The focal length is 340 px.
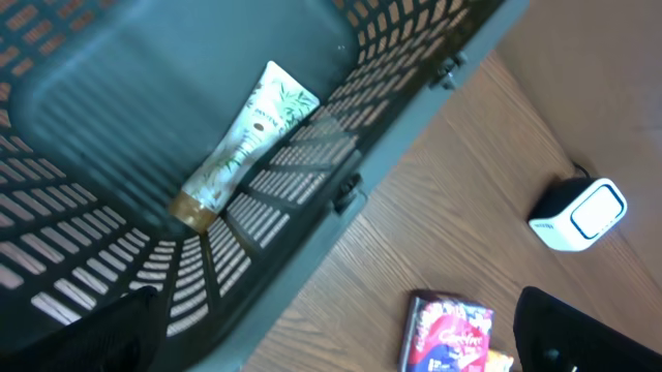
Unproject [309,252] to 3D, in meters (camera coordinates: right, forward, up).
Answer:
(-0.012, 0.178, -0.035)

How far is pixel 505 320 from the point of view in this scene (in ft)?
1.93

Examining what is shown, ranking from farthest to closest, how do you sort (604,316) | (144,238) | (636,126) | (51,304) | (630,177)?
(604,316) > (630,177) > (636,126) > (144,238) > (51,304)

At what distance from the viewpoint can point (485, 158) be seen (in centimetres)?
57.3

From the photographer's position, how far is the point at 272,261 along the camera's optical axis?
0.18 meters

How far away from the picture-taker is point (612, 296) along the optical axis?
68.5cm

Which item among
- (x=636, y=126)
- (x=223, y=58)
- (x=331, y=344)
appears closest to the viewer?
(x=223, y=58)

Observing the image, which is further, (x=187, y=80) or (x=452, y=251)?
(x=452, y=251)

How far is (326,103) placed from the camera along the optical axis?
1.388ft

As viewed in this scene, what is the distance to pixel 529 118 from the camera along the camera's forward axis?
0.61 metres

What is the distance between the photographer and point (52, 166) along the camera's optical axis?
0.33m

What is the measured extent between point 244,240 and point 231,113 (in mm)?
210

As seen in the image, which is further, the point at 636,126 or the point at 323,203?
the point at 636,126

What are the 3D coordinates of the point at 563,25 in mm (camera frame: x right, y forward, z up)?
(341, 491, 239)

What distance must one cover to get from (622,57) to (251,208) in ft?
1.78

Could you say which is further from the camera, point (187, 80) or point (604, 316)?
point (604, 316)

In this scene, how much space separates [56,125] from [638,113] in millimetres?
767

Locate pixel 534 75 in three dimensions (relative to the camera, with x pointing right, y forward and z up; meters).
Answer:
(0.352, 0.581, 0.194)

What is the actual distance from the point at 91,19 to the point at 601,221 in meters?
0.77

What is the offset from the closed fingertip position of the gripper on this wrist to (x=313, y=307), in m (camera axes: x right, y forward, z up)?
(-0.025, 0.375, -0.135)

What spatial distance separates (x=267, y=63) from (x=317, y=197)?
0.28 m

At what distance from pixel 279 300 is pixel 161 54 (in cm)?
33.8

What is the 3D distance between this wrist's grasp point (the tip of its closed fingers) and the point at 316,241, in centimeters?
8.4

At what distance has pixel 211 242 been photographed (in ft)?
1.05

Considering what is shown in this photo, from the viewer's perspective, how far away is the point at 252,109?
382 mm

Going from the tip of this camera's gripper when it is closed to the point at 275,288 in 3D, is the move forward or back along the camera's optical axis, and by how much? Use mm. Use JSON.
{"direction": "forward", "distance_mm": 76}

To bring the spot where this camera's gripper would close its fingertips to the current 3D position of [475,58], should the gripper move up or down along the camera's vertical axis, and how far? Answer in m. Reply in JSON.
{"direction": "up", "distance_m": 0.115}
